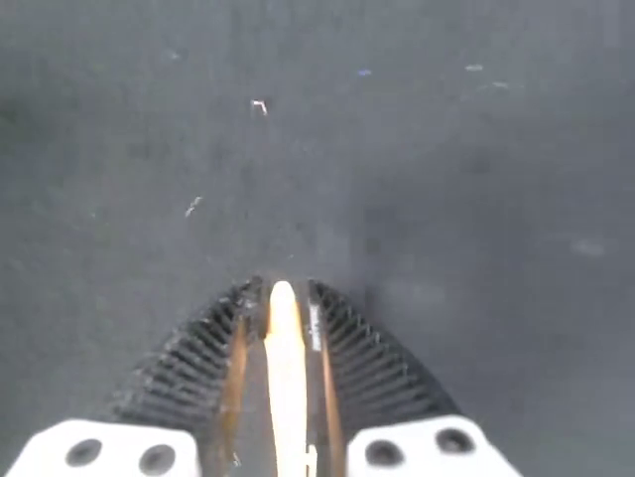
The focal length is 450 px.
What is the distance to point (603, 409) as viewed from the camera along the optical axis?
18.4cm

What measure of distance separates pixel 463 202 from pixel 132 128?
0.111m

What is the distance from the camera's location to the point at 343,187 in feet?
0.493

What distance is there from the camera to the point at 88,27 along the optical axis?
13.2cm

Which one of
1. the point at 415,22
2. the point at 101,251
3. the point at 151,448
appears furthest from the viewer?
the point at 101,251

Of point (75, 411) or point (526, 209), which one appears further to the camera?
point (75, 411)

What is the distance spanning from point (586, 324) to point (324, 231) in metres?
0.105

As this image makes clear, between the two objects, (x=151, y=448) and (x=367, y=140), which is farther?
(x=367, y=140)

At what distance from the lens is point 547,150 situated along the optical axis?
0.143 m

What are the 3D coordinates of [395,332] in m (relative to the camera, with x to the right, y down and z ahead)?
(0.032, 0.039, 0.175)

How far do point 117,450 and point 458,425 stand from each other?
5.7 centimetres

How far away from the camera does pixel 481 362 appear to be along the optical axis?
0.179 meters

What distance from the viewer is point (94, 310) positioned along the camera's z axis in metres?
0.173

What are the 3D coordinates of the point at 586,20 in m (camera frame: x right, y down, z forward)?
(0.077, -0.059, 0.126)

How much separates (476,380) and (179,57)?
161 millimetres

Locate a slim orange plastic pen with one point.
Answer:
(285,369)

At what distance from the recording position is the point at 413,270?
0.163m

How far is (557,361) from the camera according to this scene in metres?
0.177
